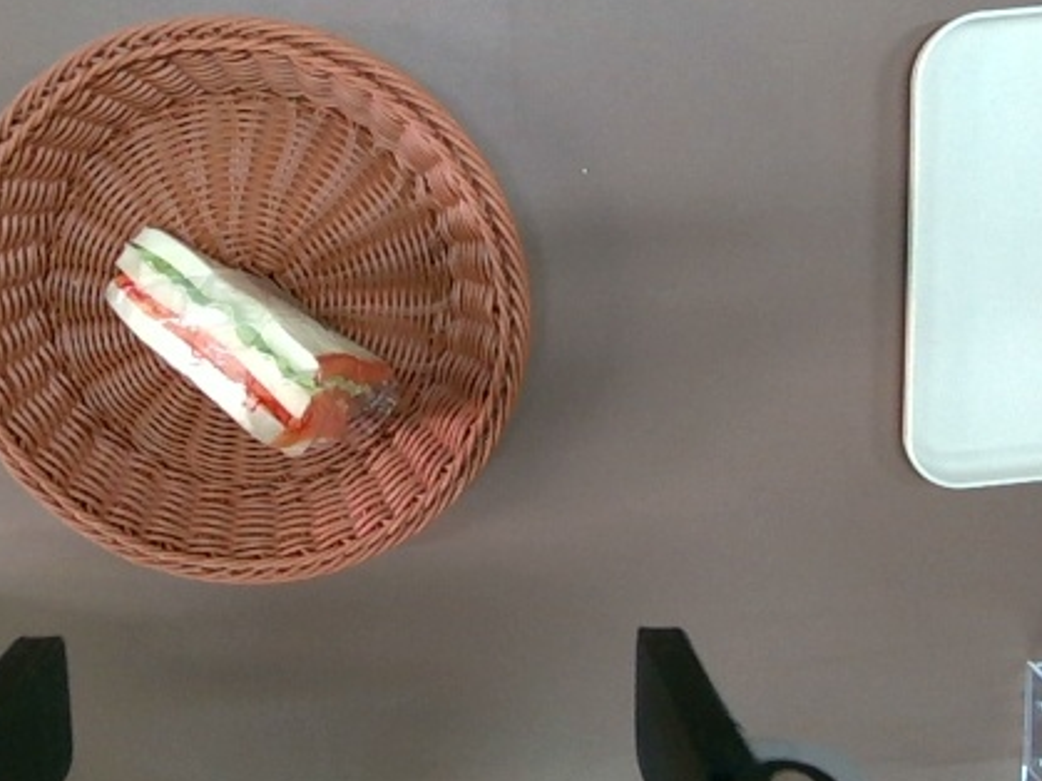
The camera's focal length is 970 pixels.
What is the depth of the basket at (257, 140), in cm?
50.1
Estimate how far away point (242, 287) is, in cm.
46.7
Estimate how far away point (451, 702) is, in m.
0.595
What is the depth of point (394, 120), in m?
0.479
